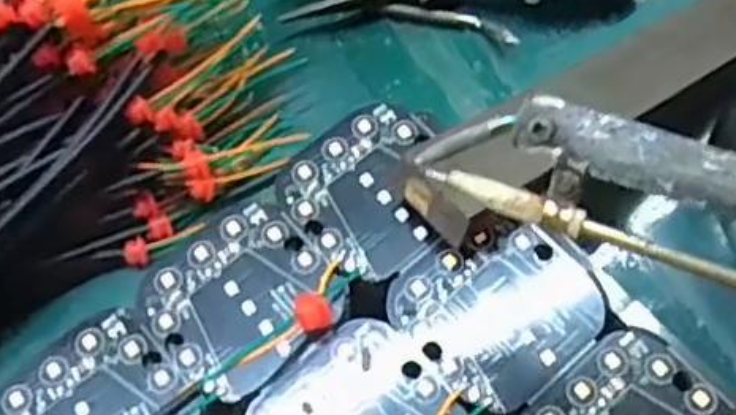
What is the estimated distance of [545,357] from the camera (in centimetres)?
25.3

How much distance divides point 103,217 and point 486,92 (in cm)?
16.0

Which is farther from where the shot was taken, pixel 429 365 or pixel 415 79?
pixel 415 79

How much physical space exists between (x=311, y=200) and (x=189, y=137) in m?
0.08

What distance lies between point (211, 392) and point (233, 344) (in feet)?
0.05

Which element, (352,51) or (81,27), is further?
(352,51)

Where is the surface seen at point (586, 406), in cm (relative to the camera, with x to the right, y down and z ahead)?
(6.1, 5.6, 24.5)

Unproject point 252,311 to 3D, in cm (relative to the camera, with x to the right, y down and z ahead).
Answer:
(-3.5, 3.1, 26.8)

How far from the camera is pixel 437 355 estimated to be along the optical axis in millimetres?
257

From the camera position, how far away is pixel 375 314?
0.26 m

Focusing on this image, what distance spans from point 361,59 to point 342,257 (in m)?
0.13

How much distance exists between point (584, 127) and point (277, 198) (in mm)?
125

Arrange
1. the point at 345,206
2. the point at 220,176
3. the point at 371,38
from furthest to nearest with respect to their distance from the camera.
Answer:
1. the point at 371,38
2. the point at 220,176
3. the point at 345,206

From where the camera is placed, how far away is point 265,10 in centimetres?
39.1

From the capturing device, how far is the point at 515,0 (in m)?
0.37

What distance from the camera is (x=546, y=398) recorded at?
0.25m

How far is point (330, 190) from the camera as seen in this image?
0.28 metres

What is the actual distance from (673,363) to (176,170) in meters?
0.19

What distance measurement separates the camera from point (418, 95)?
37.0 centimetres

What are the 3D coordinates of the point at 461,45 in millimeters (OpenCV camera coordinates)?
(40, -69, 379)

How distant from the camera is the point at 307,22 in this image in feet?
1.27

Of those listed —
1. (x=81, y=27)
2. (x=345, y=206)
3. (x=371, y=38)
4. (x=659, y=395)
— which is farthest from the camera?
(x=371, y=38)

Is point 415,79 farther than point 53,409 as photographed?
Yes
